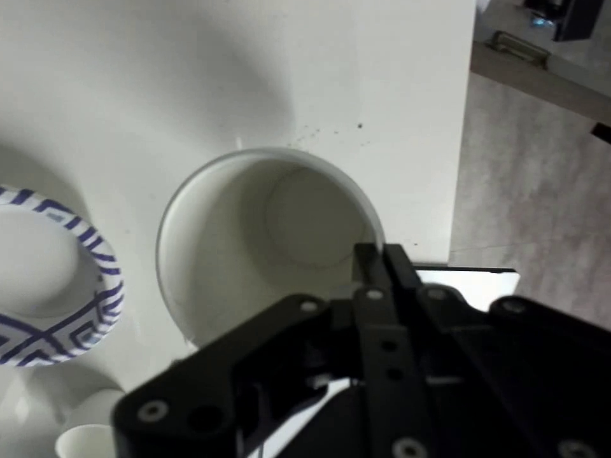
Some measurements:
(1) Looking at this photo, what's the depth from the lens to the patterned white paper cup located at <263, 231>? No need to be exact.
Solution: About 10 in.
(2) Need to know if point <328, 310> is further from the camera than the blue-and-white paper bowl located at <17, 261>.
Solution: Nope.
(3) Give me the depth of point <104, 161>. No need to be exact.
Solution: About 12 in.
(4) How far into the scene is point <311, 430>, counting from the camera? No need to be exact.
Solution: About 3 in.
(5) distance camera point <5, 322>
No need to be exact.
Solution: About 14 in.
